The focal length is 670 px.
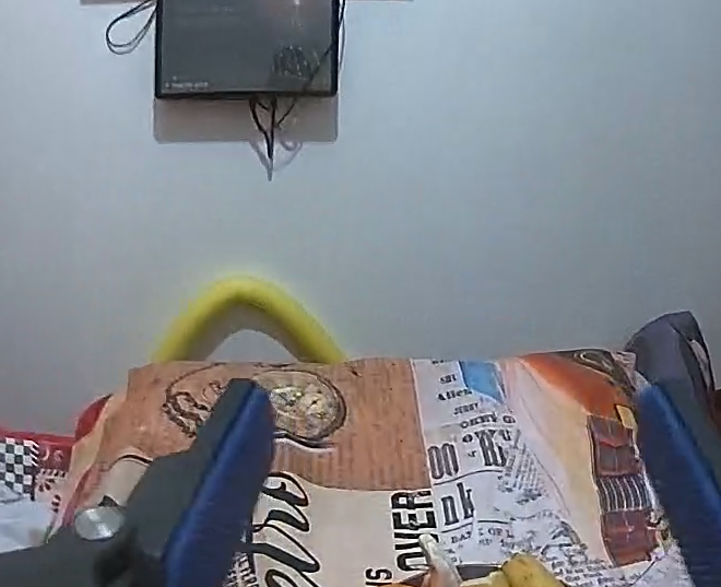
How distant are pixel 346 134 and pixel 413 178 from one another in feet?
0.614

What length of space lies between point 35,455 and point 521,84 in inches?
51.06

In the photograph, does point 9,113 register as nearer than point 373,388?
No

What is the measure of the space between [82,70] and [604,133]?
127.2cm

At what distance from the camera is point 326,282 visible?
158.4cm

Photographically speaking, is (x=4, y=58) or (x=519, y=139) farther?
(x=519, y=139)

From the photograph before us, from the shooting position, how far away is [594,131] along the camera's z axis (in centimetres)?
157.4

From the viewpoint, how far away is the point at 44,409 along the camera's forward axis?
1.563 metres

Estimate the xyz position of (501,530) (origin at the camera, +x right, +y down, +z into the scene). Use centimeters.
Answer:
(13.0, 23.2, 61.3)

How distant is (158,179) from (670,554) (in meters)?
1.270

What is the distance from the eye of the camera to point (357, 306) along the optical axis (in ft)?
5.291

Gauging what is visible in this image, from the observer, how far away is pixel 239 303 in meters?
1.532

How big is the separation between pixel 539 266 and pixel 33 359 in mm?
1293

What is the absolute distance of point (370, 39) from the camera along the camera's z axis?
1.434 metres

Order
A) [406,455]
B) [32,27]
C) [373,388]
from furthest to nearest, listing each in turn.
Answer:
[32,27]
[373,388]
[406,455]

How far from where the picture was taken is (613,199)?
1639 millimetres

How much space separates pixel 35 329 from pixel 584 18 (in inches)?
60.88

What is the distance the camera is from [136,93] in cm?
139.2

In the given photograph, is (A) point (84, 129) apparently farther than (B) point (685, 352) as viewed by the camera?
No

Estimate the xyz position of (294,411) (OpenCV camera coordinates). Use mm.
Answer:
(-80, 141, 794)

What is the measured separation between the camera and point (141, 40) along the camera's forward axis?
135.9 centimetres

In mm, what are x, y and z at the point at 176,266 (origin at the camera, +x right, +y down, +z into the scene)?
(-427, -56, 1518)

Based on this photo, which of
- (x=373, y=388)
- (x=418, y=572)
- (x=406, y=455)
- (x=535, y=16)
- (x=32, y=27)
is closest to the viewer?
(x=418, y=572)
